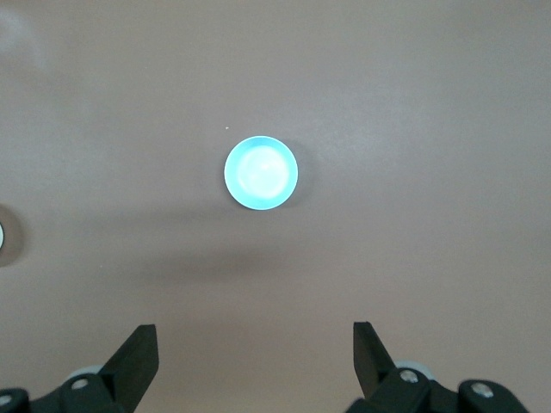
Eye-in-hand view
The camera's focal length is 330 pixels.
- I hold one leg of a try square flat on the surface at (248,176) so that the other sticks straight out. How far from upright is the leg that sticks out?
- approx. 2 degrees
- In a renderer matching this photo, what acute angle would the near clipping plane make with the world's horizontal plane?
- approx. 7 degrees
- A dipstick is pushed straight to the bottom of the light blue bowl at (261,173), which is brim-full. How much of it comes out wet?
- approx. 2.7 cm
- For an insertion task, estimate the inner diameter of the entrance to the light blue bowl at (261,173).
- approx. 11.2 cm
